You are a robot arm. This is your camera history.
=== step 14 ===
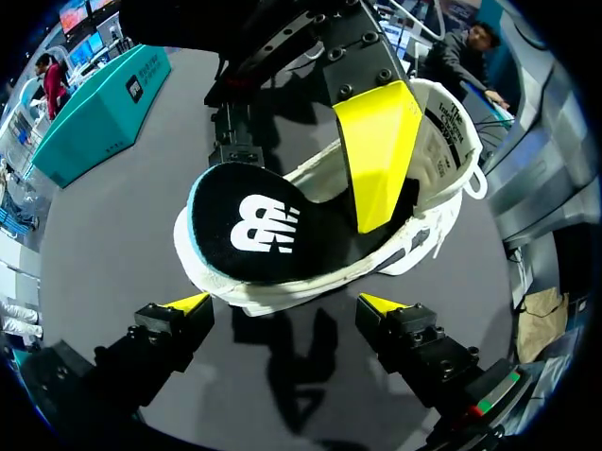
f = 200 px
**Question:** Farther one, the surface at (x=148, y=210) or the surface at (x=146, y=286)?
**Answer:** The surface at (x=148, y=210).

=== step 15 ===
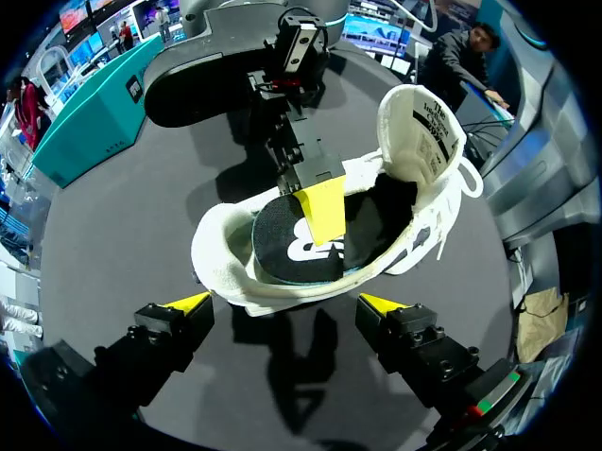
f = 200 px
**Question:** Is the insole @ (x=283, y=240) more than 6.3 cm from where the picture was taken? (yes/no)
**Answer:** Yes.

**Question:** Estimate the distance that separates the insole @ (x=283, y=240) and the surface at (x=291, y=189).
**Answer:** Around 3.5 cm.

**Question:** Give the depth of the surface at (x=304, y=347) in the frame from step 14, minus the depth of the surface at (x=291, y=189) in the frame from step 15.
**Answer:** 5.6 cm.

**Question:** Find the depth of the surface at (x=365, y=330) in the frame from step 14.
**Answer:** Around 9.3 cm.

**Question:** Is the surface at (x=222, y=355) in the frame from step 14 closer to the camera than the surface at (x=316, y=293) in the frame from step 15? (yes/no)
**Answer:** No.

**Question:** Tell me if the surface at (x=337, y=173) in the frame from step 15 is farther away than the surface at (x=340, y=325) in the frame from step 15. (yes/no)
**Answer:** No.

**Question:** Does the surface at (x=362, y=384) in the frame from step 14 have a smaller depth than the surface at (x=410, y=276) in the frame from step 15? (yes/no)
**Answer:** Yes.

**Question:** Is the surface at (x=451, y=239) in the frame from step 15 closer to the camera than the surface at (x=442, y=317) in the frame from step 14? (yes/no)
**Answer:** No.

